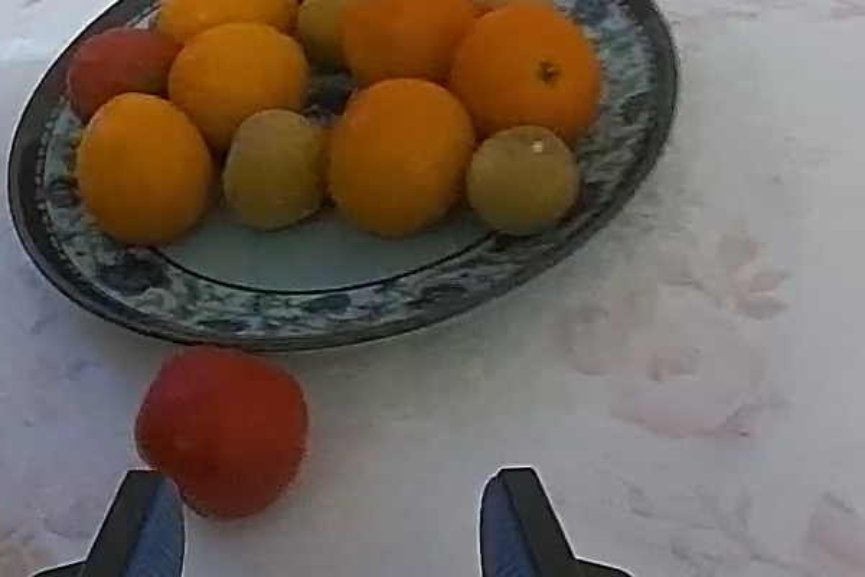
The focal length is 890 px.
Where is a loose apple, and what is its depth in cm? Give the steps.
Location: (224, 430)
Endpoints: (145, 394), (301, 472)
Span in the image = sqrt((301 - 145)^2 + (472 - 394)^2) = 174 px
Real span: about 3.2 cm
Distance = focal length * real span / span in the image = 890 * 3.2 / 174 = 16.4 cm
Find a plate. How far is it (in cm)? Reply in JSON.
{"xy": [192, 307], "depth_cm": 19.2}
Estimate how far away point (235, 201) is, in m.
0.203
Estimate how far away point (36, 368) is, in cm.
20.3
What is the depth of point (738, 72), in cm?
22.2
